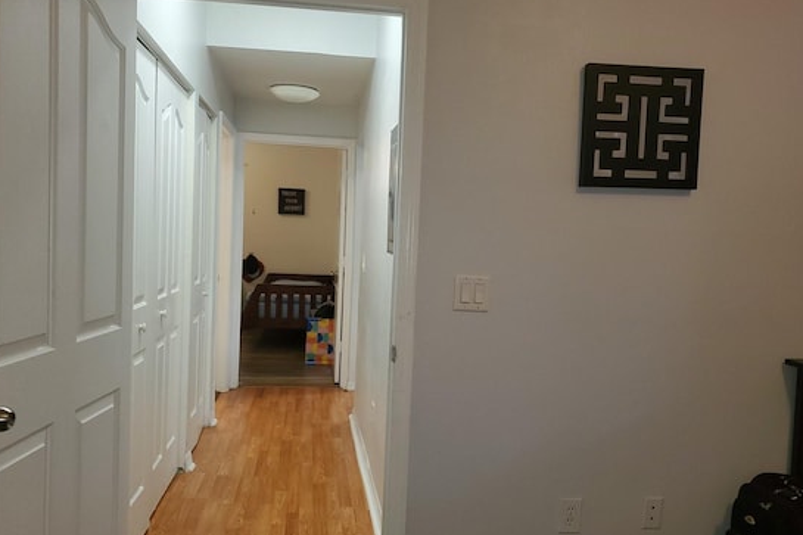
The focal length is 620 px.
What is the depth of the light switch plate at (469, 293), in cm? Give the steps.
Opposite edges: (470, 275), (470, 311)
True size ≈ 11.5 cm
Size in pixels = 311 - 275 = 36 px
Distance from the camera = focal length × true size / size in pixels = 620 × 11.5 / 36 = 198.1 cm
